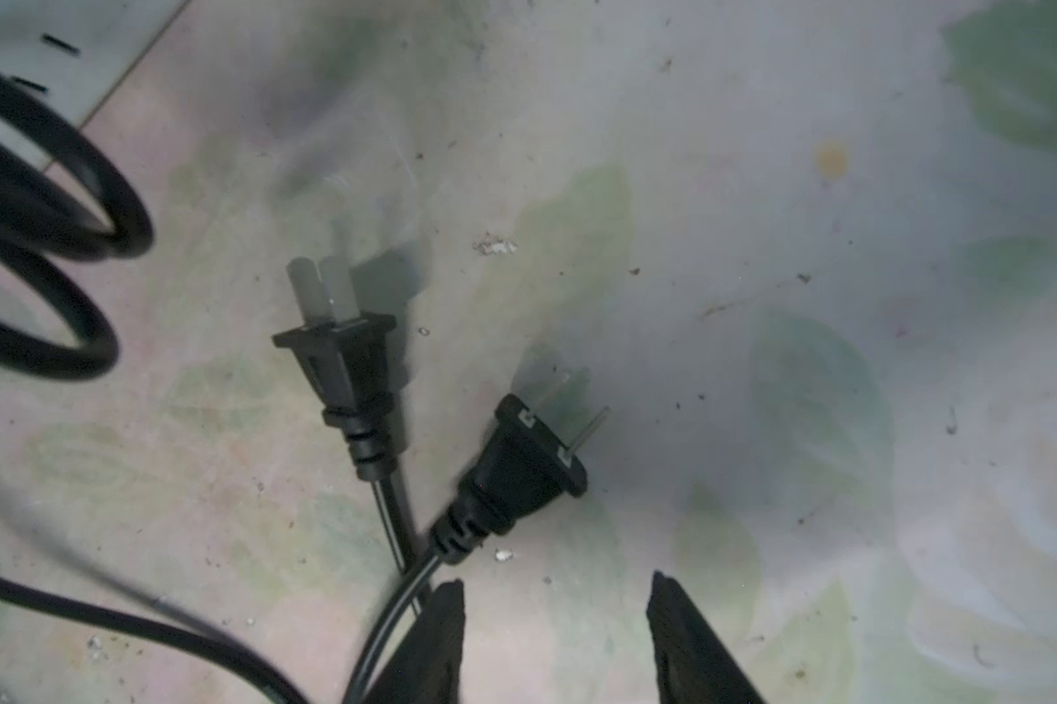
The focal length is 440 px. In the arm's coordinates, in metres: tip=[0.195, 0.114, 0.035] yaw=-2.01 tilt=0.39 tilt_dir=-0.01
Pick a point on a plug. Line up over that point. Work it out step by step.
Plug: at (525, 470)
Where the gripper would land: (561, 534)
Offset right in the image ≈ -0.007 m
Offset up in the image ≈ 0.020 m
Image right, in the arm's axes = (cos(yaw), sin(yaw)) = (cos(-2.01), sin(-2.01)) = (-0.425, -0.905)
Image up, in the arm's axes = (-sin(yaw), cos(yaw)) = (0.905, -0.425)
Move = offset right * image right + offset up * image up = -0.007 * (-0.425, -0.905) + 0.020 * (0.905, -0.425) = (0.021, -0.002) m
Goal = tip + move = (0.195, 0.114) + (0.021, -0.002) = (0.216, 0.112) m
Length of the move = sqrt(0.021^2 + (-0.002)^2) = 0.021 m
Lined up before moving (within 0.02 m)? 0.021 >= 0.02, so no
